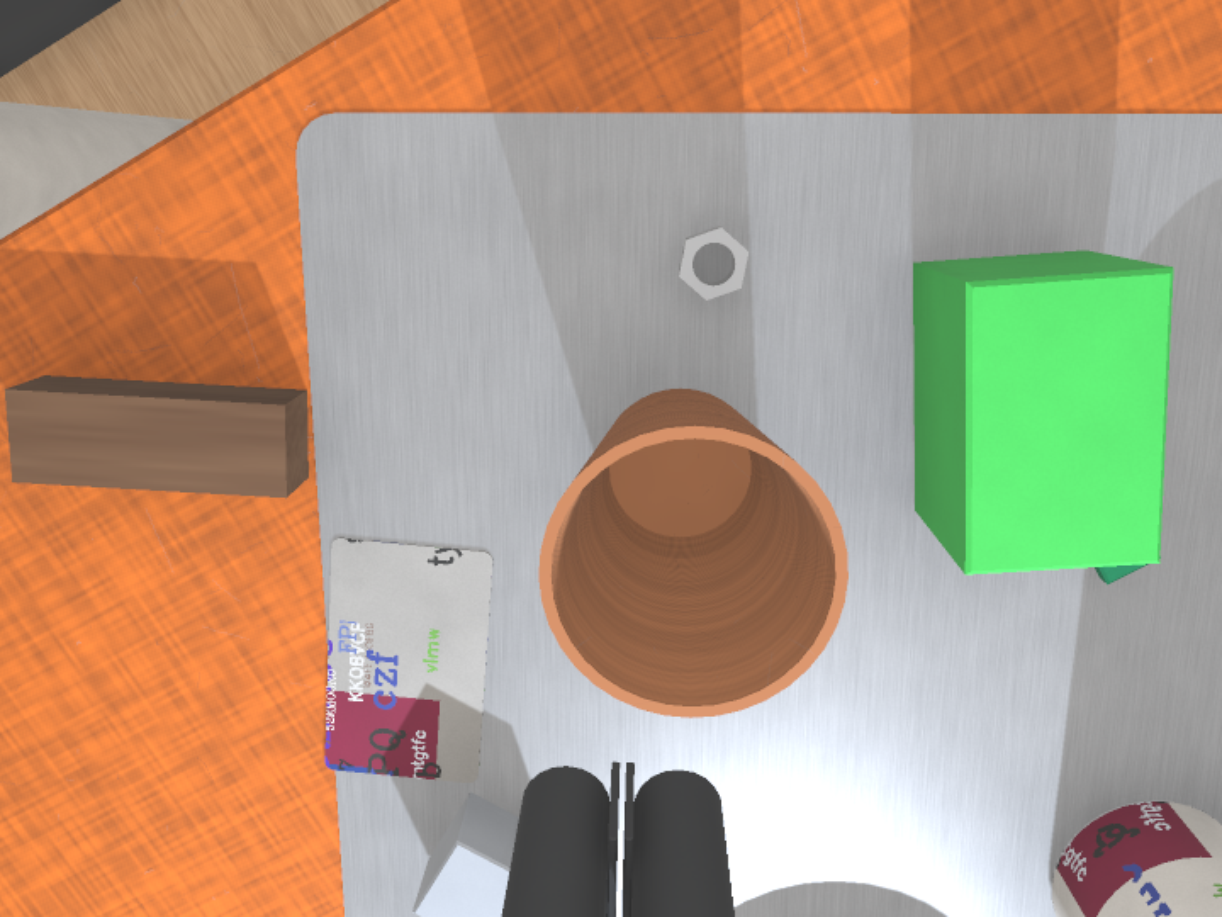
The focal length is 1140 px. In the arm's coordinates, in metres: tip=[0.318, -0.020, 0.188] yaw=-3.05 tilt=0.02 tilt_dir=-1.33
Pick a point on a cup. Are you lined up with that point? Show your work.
Cup: pixel (691, 561)
Spot straight below the gripper: (633, 469)
Gap right in the picture ≈ 0.019 m
Gap up in the picture ≈ -0.024 m
Picture right, in the arm's axes = (cos(yaw), sin(yaw)) = (cos(-3.05), sin(-3.05)) = (-0.996, -0.091)
Picture up, in the arm's axes = (-sin(yaw), cos(yaw)) = (0.091, -0.996)
Move = gap right * picture right + gap up * picture up = 0.019 * (-0.996, -0.091) + (-0.024) * (0.091, -0.996) = (-0.021, 0.022) m
New position = tip + move = (0.318, -0.020) + (-0.021, 0.022) = (0.297, 0.002) m
Distance to move = sqrt((-0.021)^2 + 0.022^2) = 0.030 m
Lined up (within 0.02 m)? 0.030 >= 0.02, so no
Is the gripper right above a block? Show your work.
Block: pixel (1041, 408)
Spot straight below the gripper: (633, 469)
Gap right in the picture ≈ 0.108 m
Gap up in the picture ≈ 0.035 m
Picture right, in the arm's axes = (cos(yaw), sin(yaw)) = (cos(-3.05), sin(-3.05)) = (-0.996, -0.091)
Picture up, in the arm's axes = (-sin(yaw), cos(yaw)) = (0.091, -0.996)
Move = gap right * picture right + gap up * picture up = 0.108 * (-0.996, -0.091) + 0.035 * (0.091, -0.996) = (-0.104, -0.045) m
New position = tip + move = (0.318, -0.020) + (-0.104, -0.045) = (0.214, -0.065) m
Distance to move = sqrt((-0.104)^2 + (-0.045)^2) = 0.113 m
Lined up (within 0.02 m)? 0.113 >= 0.02, so no
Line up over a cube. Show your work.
Cube: pixel (469, 863)
Spot straight below the gripper: (633, 469)
Gap right in the picture ≈ -0.050 m
Gap up in the picture ≈ -0.128 m
Picture right, in the arm's axes = (cos(yaw), sin(yaw)) = (cos(-3.05), sin(-3.05)) = (-0.996, -0.091)
Picture up, in the arm's axes = (-sin(yaw), cos(yaw)) = (0.091, -0.996)
Move = gap right * picture right + gap up * picture up = -0.050 * (-0.996, -0.091) + (-0.128) * (0.091, -0.996) = (0.038, 0.132) m
New position = tip + move = (0.318, -0.020) + (0.038, 0.132) = (0.356, 0.112) m
Distance to move = sqrt(0.038^2 + 0.132^2) = 0.137 m
Already lined up (within 0.02 m)? 0.137 >= 0.02, so no
